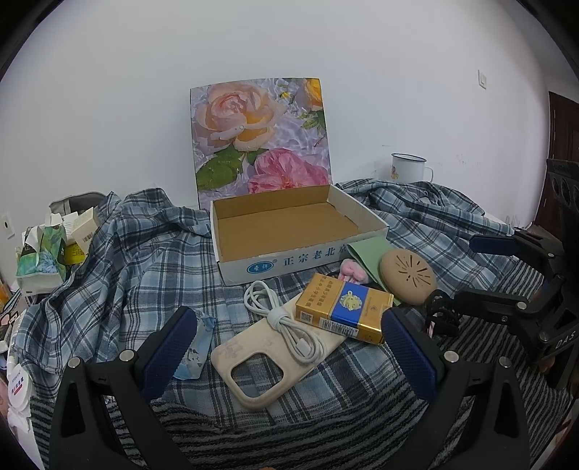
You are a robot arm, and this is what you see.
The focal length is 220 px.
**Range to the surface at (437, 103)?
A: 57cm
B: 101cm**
A

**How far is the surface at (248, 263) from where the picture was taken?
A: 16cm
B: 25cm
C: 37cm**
B

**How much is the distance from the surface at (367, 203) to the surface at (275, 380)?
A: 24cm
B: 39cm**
B

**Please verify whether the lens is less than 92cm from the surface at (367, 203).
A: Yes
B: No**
A

